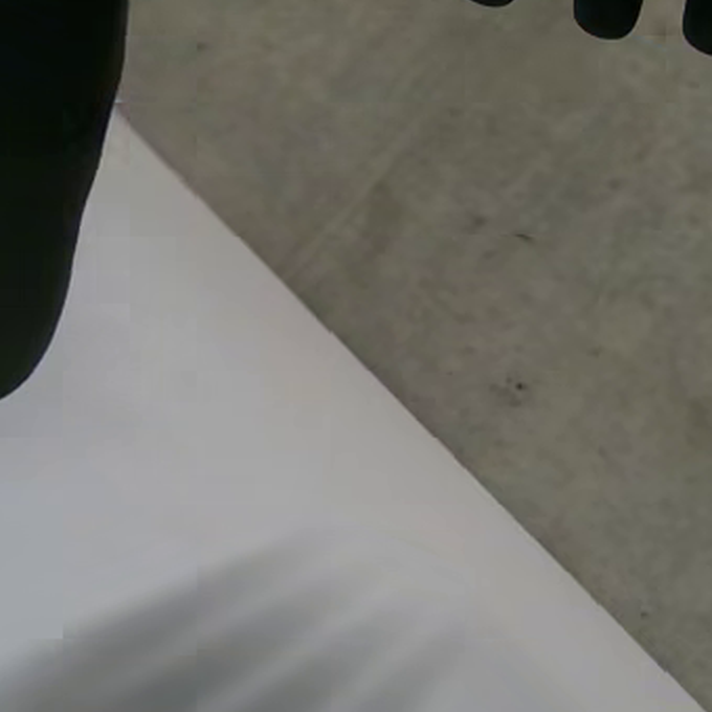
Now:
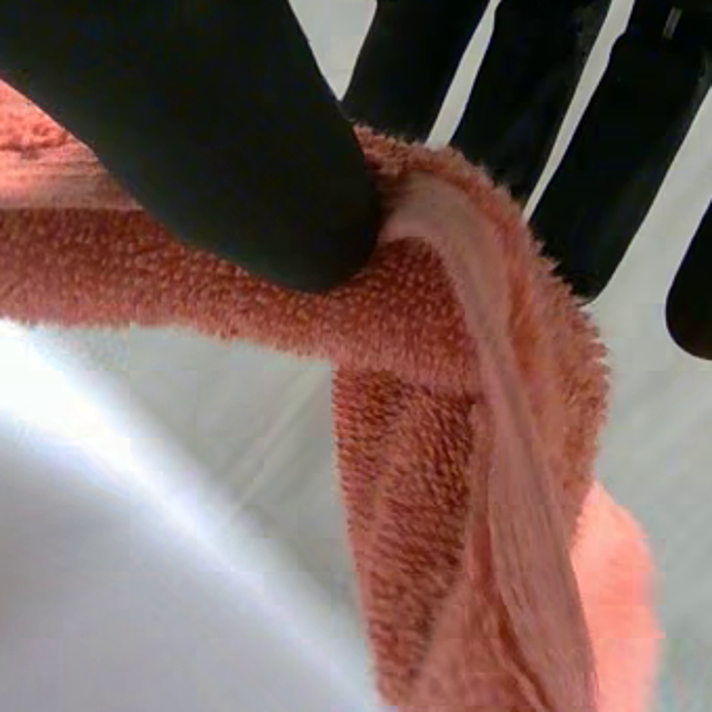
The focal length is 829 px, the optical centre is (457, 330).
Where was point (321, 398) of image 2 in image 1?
[399, 176]
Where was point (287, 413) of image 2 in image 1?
[367, 189]
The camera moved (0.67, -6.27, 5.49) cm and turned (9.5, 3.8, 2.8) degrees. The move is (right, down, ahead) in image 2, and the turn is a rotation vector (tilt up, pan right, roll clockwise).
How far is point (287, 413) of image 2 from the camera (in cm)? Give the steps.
In image 1: (367, 189)
Lens distortion: small
With the camera's turn undone = (367, 189) rotated by (-9.5, -3.8, -2.8) degrees = (309, 333)
Parallax in y = 333 - 413 = -80 px
Pixels from centre = 333 - 330 = 3 px
Depth = (focal length × move down - pixels from centre × move ahead) / parallax = (829 × (-6.27) - 3 × 5.49) / (-80) = (-5197.83 - 16.47) / (-80) = -5214.3 / (-80) = 65.2 cm
